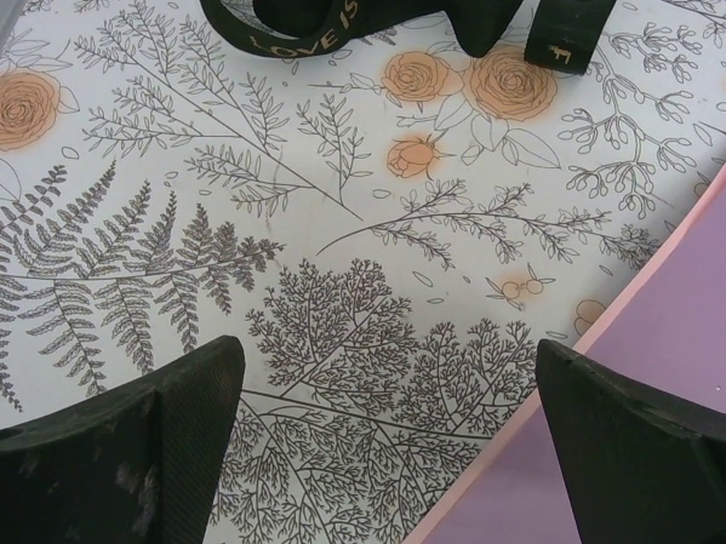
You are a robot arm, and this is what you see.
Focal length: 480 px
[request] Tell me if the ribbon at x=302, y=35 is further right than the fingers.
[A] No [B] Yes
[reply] A
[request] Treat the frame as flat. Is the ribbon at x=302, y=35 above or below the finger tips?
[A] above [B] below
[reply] A
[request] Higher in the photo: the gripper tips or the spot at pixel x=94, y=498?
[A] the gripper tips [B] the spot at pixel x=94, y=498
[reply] A
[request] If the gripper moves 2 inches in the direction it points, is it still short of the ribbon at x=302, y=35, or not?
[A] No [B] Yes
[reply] B
